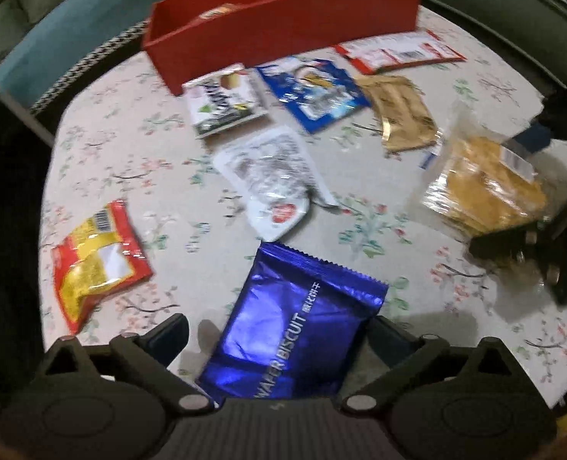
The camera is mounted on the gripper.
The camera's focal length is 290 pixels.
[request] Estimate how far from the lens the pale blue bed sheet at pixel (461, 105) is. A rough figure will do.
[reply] I can't tell, because I don't see any pale blue bed sheet.
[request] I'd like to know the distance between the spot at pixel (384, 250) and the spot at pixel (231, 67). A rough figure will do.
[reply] 0.21 m
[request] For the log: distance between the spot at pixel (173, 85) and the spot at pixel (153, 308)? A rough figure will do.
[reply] 0.21 m
